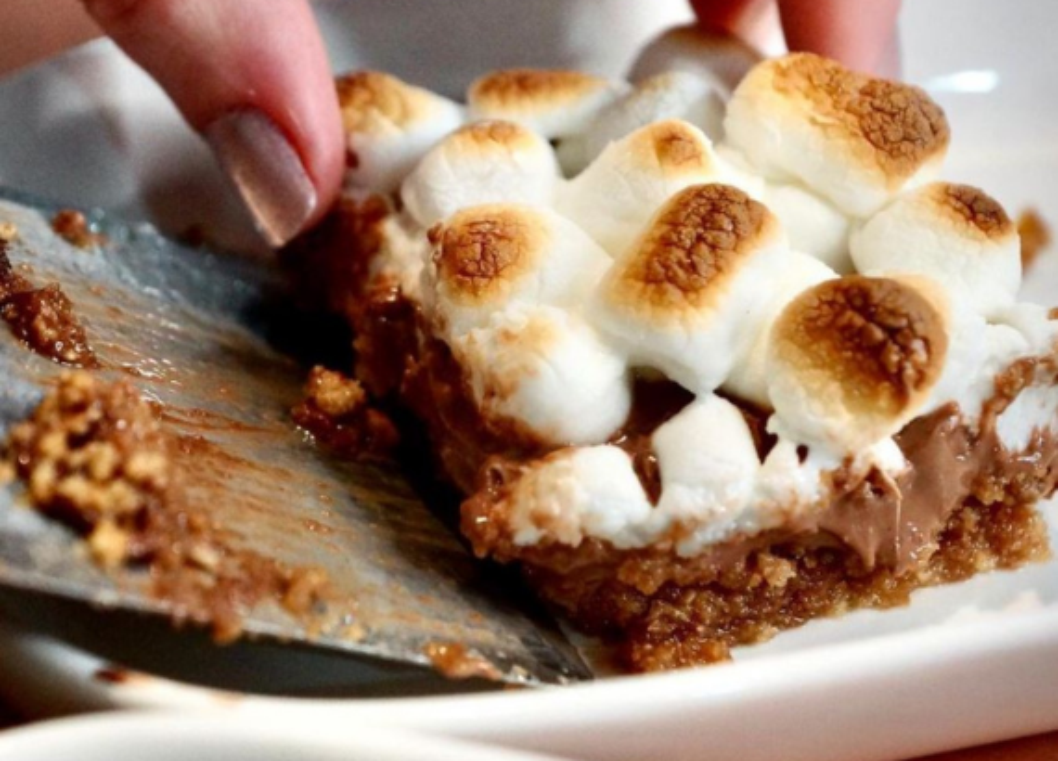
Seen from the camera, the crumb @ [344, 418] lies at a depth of 149 millimetres.
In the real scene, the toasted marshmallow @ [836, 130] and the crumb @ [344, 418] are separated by 46 millimetres, point to point.
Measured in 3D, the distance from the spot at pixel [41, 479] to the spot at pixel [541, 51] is 90 millimetres.
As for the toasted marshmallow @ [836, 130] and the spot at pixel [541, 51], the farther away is the spot at pixel [541, 51].
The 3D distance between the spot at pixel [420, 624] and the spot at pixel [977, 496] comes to 46 millimetres.
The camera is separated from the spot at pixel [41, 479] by 120 millimetres.
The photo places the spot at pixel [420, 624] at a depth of 129 millimetres.
